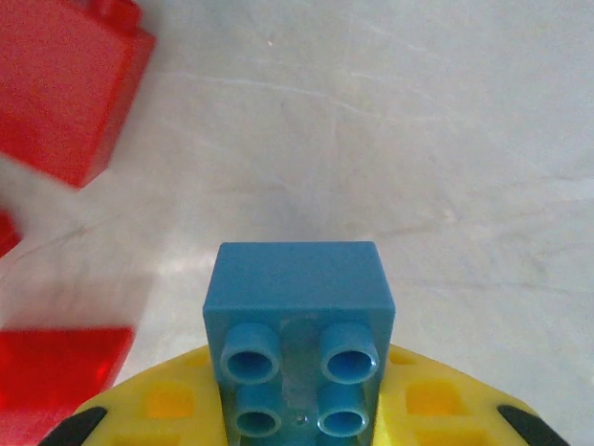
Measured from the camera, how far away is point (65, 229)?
0.110 m

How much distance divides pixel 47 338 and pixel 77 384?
0.027 meters

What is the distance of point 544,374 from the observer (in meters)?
0.143

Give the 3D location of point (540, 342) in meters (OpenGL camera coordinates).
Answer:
(0.088, -0.043, -0.135)

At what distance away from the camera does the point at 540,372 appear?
0.468 ft

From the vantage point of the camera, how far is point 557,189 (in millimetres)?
106

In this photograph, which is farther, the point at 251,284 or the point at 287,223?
the point at 287,223

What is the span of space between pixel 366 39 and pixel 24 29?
71mm

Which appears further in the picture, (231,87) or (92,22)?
(231,87)

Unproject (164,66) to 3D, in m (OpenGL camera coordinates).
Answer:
(-0.032, 0.038, -0.089)

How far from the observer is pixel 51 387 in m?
0.107

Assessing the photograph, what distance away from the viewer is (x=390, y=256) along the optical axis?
0.116 metres

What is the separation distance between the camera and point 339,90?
93 mm

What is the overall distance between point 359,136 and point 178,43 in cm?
4.9

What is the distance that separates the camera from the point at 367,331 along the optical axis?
0.063m

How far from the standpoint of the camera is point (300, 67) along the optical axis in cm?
9.0

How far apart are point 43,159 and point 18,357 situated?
0.073 meters

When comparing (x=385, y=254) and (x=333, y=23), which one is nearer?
(x=333, y=23)

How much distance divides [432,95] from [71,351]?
0.132m

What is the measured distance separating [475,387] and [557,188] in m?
0.069

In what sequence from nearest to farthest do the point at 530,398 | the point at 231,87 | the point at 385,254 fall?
the point at 231,87, the point at 385,254, the point at 530,398

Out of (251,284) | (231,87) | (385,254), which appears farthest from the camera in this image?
(385,254)

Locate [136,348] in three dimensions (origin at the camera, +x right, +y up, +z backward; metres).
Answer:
(-0.058, -0.045, -0.134)
